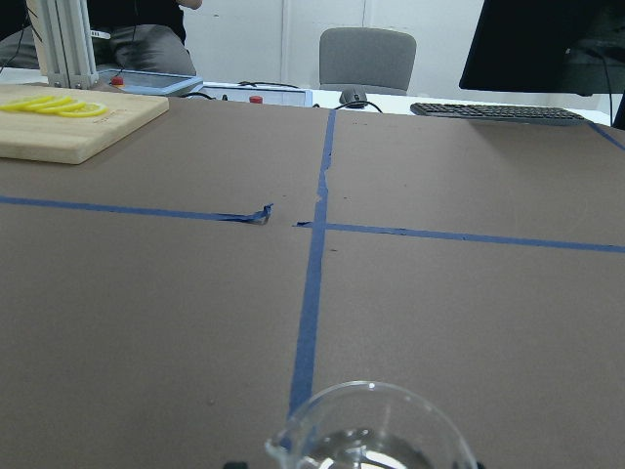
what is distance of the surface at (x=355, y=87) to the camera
About 211.9 centimeters from the camera.

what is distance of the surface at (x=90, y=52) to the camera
About 67.4 centimeters from the camera.

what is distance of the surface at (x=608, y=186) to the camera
About 48.7 centimeters from the camera.

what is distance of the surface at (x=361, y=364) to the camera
About 23.0 centimeters from the camera.

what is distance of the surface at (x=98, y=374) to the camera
About 21.3 centimeters from the camera.

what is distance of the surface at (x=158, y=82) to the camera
About 115.9 centimeters from the camera.

